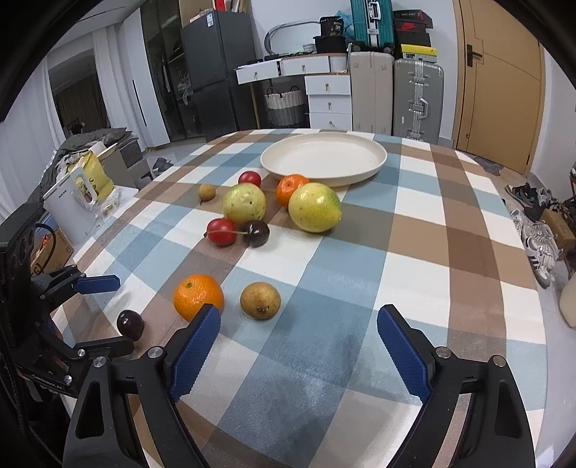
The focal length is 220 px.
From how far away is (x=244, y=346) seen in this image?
0.15 metres

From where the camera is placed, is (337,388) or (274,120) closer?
(337,388)

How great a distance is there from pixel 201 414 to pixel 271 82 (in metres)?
2.36

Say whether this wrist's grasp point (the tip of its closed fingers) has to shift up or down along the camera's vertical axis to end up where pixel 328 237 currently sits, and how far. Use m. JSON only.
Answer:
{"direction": "up", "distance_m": 0.048}

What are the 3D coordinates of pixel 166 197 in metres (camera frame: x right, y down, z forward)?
(-0.236, -0.092, 0.337)

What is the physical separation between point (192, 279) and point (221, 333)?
48 mm

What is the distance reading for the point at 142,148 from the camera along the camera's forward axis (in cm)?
257.1

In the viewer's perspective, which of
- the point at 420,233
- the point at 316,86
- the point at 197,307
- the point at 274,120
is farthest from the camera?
the point at 274,120

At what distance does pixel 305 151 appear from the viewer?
0.38m

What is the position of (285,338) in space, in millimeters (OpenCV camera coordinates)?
(-9, 65, 151)

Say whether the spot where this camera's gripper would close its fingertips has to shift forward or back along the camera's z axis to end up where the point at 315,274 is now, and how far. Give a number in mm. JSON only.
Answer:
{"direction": "forward", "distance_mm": 59}

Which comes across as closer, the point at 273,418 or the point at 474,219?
the point at 273,418

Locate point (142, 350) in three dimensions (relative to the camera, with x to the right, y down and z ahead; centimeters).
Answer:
(-14.0, 9.1, 14.6)

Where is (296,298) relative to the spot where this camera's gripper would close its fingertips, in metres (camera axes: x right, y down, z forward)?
(-0.003, 0.003, 0.045)

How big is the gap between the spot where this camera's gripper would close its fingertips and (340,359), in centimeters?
4.7

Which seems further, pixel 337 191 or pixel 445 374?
pixel 337 191

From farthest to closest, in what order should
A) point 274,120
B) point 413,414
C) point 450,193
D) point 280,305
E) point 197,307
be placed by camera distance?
point 274,120 → point 450,193 → point 280,305 → point 197,307 → point 413,414

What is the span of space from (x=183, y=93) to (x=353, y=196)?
2.63 meters

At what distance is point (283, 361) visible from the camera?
139mm

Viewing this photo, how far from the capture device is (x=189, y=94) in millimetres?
1759

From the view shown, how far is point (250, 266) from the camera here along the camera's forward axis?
20.3 centimetres

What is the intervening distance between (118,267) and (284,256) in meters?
0.23

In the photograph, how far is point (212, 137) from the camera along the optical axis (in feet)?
6.60

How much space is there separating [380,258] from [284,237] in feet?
0.32

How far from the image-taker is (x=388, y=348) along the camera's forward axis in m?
0.09

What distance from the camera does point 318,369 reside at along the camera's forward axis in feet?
0.43

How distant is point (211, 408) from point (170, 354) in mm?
86
